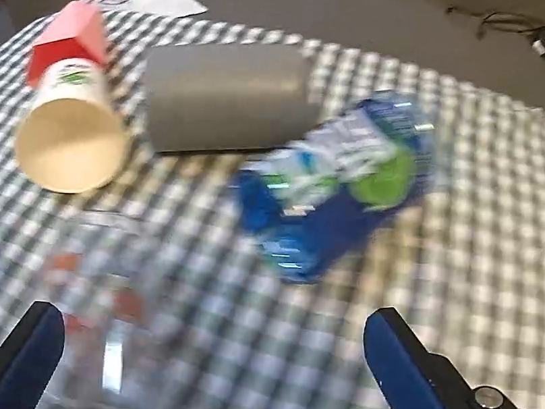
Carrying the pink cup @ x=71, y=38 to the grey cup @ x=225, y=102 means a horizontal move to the right in the frame.
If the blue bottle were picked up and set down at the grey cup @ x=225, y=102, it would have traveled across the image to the left.
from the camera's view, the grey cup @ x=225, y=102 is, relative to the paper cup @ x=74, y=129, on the right.
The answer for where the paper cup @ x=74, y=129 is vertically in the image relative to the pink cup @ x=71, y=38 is down.
